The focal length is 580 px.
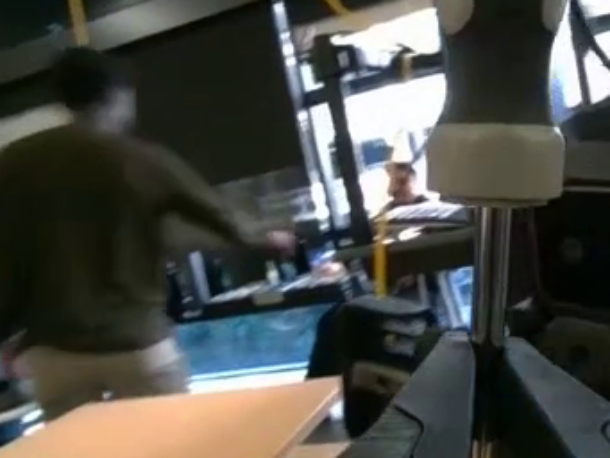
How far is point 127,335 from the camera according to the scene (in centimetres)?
169.4

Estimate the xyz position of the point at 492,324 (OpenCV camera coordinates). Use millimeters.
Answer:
(32, 16, 95)

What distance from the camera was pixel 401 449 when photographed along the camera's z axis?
6.2 centimetres

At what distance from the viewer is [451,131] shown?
0.094m

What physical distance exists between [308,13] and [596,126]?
11.478ft

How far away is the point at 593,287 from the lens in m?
0.171

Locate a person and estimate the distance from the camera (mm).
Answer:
(88,240), 1689 mm

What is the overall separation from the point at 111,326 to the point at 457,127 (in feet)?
5.593

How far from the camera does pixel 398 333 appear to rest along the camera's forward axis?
0.202 metres

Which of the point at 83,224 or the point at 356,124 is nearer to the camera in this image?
the point at 356,124

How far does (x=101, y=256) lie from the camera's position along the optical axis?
1.693 m

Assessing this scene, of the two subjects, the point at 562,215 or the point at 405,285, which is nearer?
the point at 562,215

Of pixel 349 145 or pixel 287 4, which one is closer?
pixel 349 145

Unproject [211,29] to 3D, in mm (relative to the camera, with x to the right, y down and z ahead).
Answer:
(-531, -1186, 3688)

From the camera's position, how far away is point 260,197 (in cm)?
370.4

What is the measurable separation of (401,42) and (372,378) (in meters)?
1.104

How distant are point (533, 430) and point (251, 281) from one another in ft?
8.146

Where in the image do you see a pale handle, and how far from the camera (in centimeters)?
(499, 61), 9.3 centimeters

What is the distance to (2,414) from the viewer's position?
2078mm
